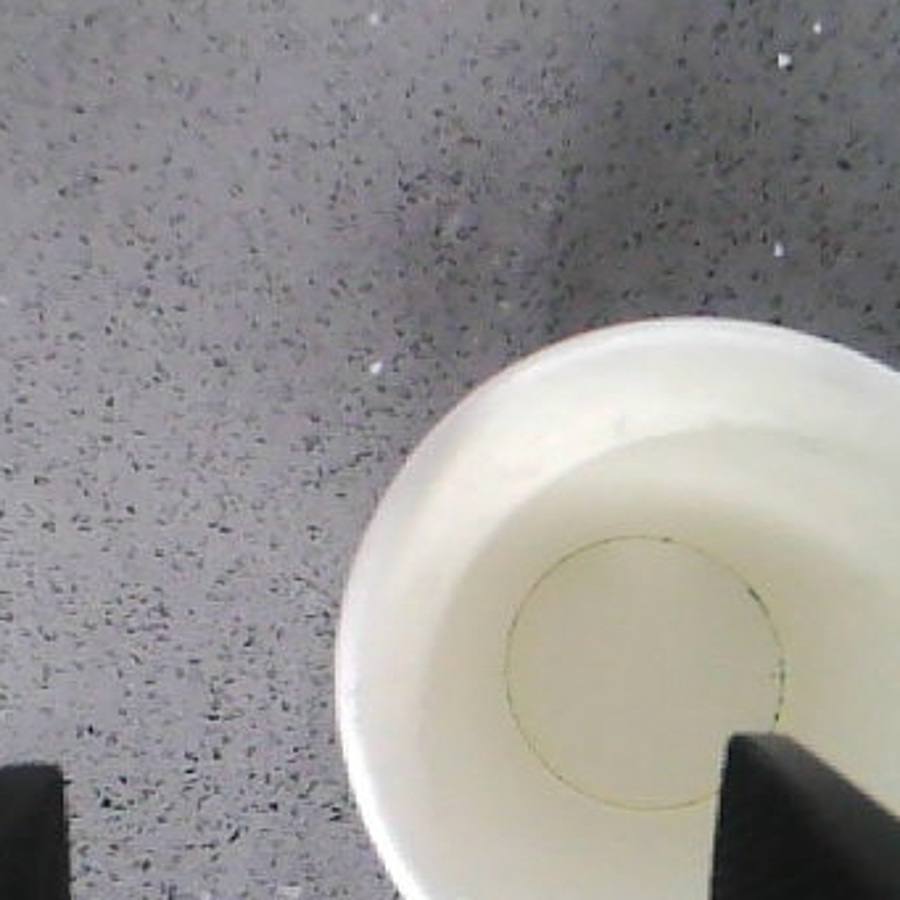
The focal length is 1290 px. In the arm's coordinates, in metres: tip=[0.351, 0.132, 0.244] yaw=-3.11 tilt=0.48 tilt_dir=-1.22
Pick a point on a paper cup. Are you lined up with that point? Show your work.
Paper cup: pixel (534, 700)
Spot straight below the gripper: (451, 753)
Error right in the image ≈ 0.009 m
Error up in the image ≈ 0.002 m
Image right, in the arm's axes = (cos(yaw), sin(yaw)) = (cos(-3.11), sin(-3.11)) = (-1.000, -0.032)
Image up, in the arm's axes = (-sin(yaw), cos(yaw)) = (0.032, -1.000)
Move = error right × image right + error up × image up = 0.009 × (-1.000, -0.032) + 0.002 × (0.032, -1.000) = (-0.009, -0.002) m
Target = tip + move = (0.351, 0.132) + (-0.009, -0.002) = (0.342, 0.130) m
Distance to move = √((-0.009)² + (-0.002)²) = 0.009 m
Lined up (within 0.02 m)? 0.009 < 0.02, so yes
